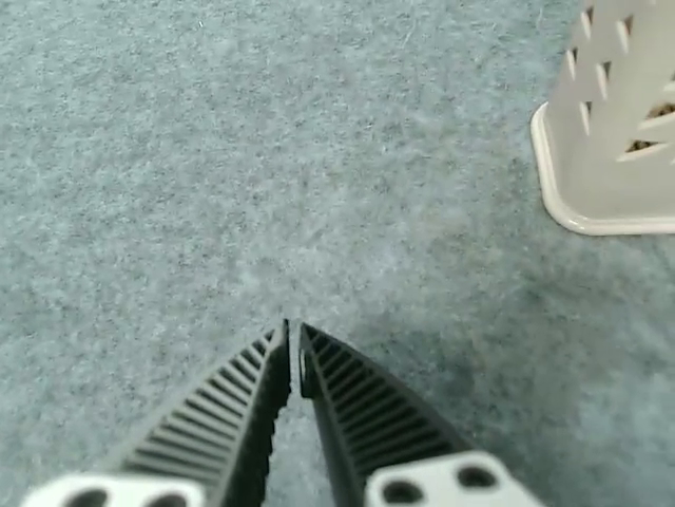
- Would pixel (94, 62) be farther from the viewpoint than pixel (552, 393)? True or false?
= True
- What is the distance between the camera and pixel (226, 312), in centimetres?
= 19.5
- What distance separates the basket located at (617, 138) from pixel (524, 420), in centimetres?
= 9.8
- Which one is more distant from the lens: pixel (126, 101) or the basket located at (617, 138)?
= pixel (126, 101)
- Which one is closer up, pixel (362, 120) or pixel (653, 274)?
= pixel (653, 274)
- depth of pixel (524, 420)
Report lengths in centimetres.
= 16.6
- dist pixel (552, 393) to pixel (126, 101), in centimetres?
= 24.1
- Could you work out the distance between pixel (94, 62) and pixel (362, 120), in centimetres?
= 15.8
